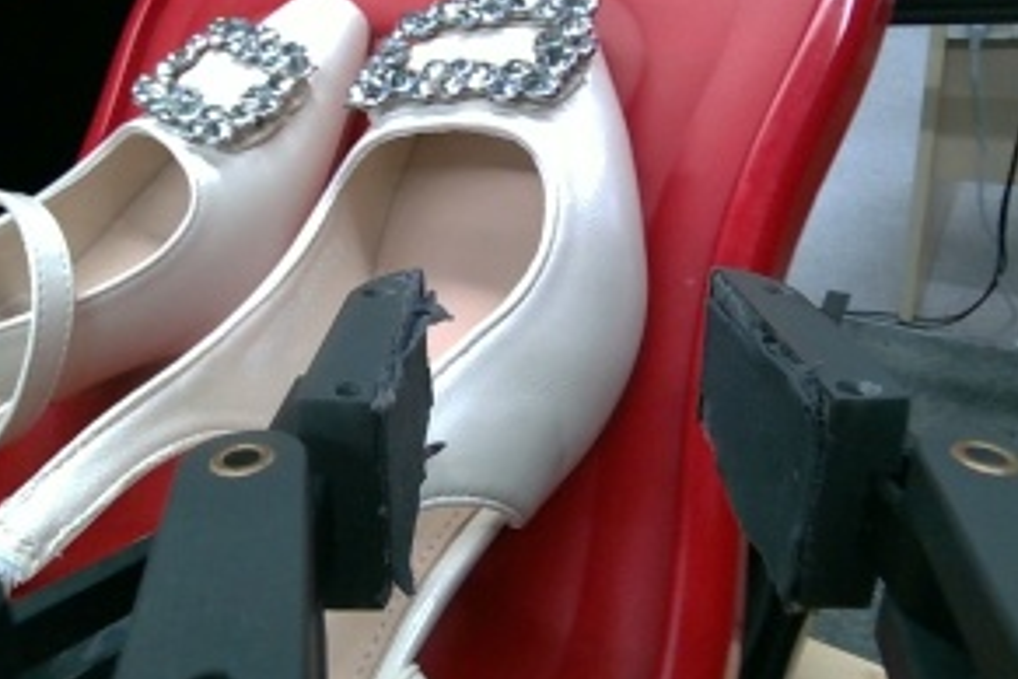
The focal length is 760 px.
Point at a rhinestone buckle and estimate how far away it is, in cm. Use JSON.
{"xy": [215, 124], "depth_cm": 20.3}
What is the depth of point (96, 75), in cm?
107.9
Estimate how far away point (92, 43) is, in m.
1.07
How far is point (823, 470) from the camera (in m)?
0.07
